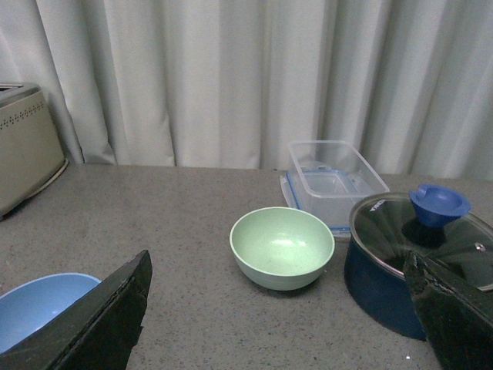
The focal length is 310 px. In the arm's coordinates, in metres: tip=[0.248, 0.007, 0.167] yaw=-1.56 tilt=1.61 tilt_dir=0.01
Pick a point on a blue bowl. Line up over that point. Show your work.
Blue bowl: at (38, 304)
Where the gripper would land: below the picture
Error right in the picture: about -0.245 m
Error up in the picture: about 0.163 m
Picture right, in the arm's axes = (cos(yaw), sin(yaw)) = (cos(-1.56), sin(-1.56)) = (0.011, -1.000)
Picture up, in the arm's axes = (-sin(yaw), cos(yaw)) = (1.000, 0.011)
Move = error right * picture right + error up * picture up = -0.245 * (0.011, -1.000) + 0.163 * (1.000, 0.011) = (0.160, 0.247) m
New position = tip + move = (0.248, 0.007) + (0.160, 0.247) = (0.408, 0.254) m
Length of the move = sqrt(0.160^2 + 0.247^2) = 0.294 m
Lined up to begin with (within 0.02 m)? 0.294 >= 0.02, so no
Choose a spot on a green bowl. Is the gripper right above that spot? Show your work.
Green bowl: at (282, 247)
Where the gripper would land: below the picture
Error right in the picture: about 0.039 m
Error up in the picture: about 0.280 m
Picture right, in the arm's axes = (cos(yaw), sin(yaw)) = (cos(-1.56), sin(-1.56)) = (0.011, -1.000)
Picture up, in the arm's axes = (-sin(yaw), cos(yaw)) = (1.000, 0.011)
Move = error right * picture right + error up * picture up = 0.039 * (0.011, -1.000) + 0.280 * (1.000, 0.011) = (0.280, -0.036) m
New position = tip + move = (0.248, 0.007) + (0.280, -0.036) = (0.528, -0.029) m
Length of the move = sqrt(0.280^2 + (-0.036)^2) = 0.282 m
Lined up (within 0.02 m)? 0.282 >= 0.02, so no
